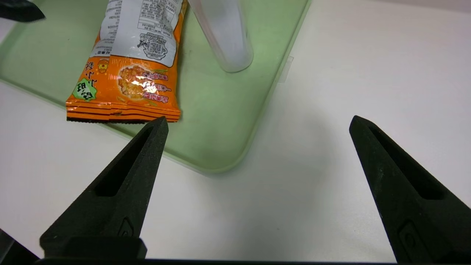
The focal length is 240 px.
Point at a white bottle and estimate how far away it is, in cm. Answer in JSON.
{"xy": [218, 13], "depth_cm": 16.8}
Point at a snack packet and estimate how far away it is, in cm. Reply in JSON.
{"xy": [123, 93], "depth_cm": 22.3}
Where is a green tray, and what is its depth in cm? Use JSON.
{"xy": [46, 45], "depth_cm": 32.2}
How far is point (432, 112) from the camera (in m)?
0.20
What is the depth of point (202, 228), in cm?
21.1
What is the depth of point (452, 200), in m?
0.07
